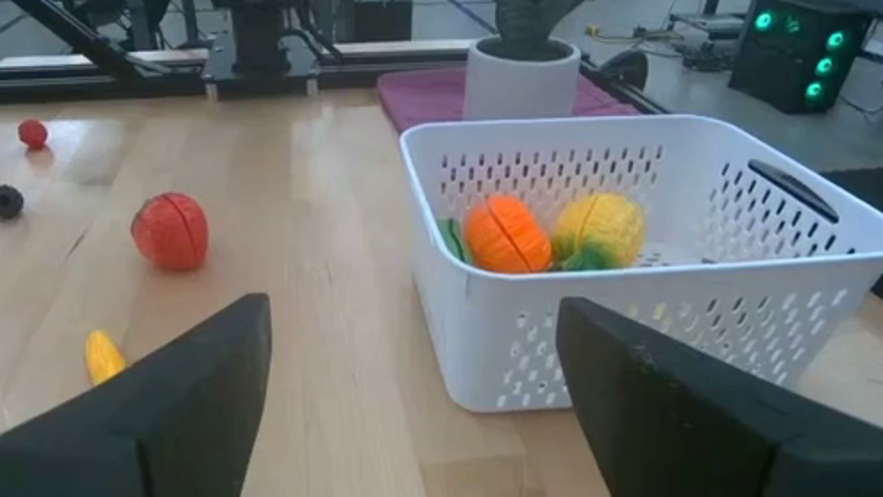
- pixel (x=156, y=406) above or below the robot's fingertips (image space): below
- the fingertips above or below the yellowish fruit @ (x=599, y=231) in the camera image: below
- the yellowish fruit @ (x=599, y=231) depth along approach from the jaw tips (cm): 20.4
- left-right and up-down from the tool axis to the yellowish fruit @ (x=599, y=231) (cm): right 11.9 / down 5.6
